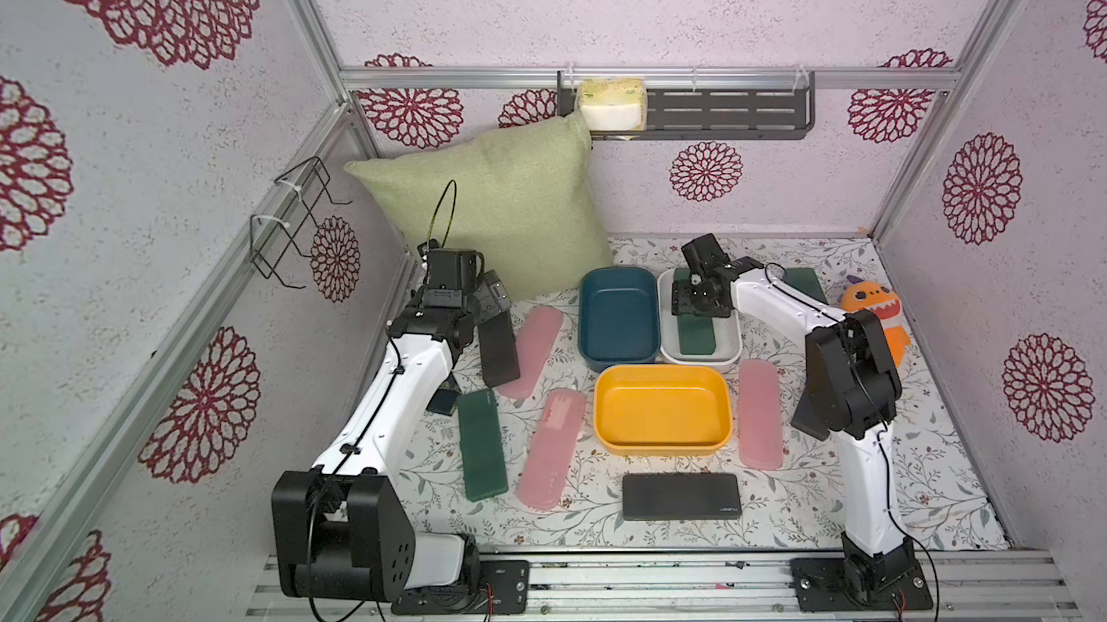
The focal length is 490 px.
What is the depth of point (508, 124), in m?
1.034
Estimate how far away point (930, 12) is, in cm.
88.6
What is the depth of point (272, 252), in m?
0.738
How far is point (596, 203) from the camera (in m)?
1.214
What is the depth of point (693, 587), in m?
0.766
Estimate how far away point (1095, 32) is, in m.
0.708
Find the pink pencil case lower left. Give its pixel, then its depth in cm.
(546, 465), 87.6 cm
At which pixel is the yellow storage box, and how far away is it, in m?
(640, 410), 0.947 m
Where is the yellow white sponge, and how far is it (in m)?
(612, 103), 0.917 m
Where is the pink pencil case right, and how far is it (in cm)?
(760, 438), 90.8 cm
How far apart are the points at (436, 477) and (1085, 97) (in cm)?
118.4
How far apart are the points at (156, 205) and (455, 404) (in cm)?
53.7
